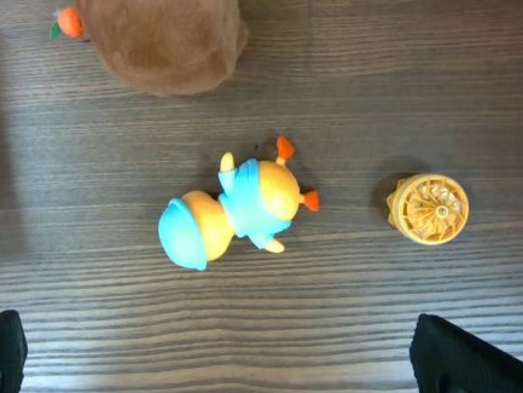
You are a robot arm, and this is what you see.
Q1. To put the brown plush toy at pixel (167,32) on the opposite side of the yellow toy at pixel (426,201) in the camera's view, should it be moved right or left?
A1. Right.

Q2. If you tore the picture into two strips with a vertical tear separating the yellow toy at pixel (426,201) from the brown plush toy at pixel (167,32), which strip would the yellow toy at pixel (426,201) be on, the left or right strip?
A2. Right.

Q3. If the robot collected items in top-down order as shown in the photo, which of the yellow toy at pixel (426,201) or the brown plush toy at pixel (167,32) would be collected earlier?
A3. The brown plush toy.

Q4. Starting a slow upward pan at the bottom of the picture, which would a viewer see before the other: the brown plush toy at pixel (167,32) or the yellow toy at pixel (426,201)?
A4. The yellow toy.

